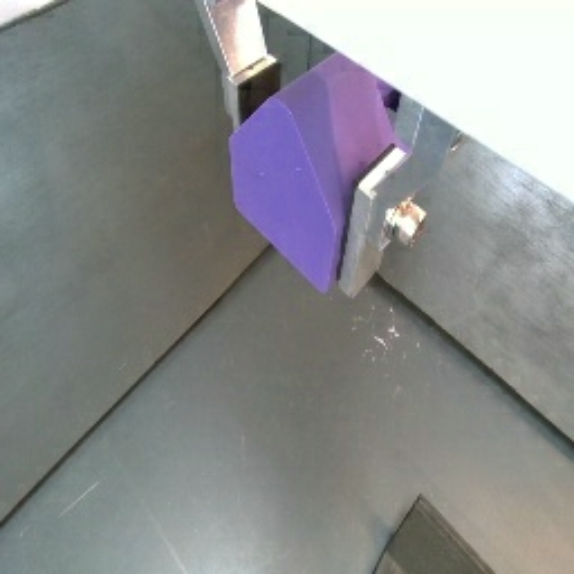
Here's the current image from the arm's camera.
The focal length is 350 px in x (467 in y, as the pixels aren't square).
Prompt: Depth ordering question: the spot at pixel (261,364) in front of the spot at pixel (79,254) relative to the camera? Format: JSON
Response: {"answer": false}

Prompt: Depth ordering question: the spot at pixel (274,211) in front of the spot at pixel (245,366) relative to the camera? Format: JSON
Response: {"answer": true}

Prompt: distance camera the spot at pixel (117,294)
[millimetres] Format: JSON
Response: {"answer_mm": 281}

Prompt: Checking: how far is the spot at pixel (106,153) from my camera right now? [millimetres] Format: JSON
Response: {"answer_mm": 271}

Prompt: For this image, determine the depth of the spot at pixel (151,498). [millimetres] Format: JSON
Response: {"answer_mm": 261}

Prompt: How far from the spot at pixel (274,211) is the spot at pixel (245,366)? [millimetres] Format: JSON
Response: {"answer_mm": 188}

